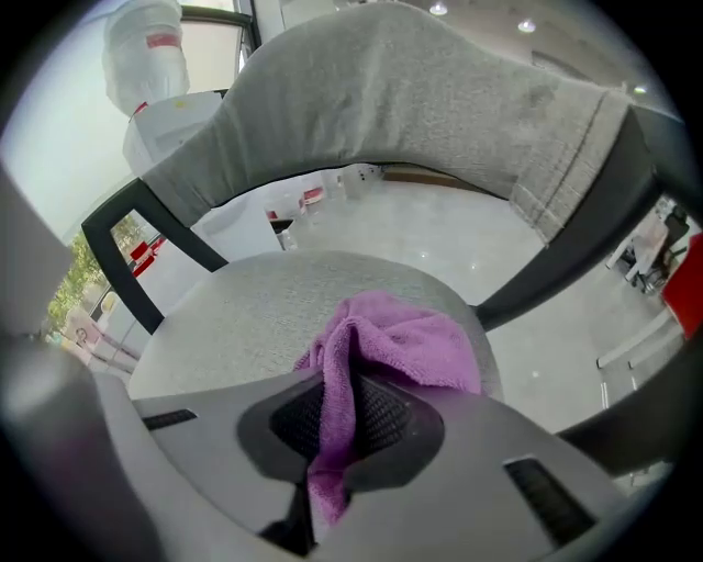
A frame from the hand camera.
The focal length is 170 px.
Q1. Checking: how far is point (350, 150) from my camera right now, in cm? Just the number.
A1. 19.9

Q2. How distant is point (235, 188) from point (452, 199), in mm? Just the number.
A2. 1740

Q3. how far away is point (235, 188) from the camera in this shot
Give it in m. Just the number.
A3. 0.228

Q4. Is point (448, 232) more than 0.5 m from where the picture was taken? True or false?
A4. True.

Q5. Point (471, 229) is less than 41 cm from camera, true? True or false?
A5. False.

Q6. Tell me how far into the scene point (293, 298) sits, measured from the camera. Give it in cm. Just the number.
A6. 18.2

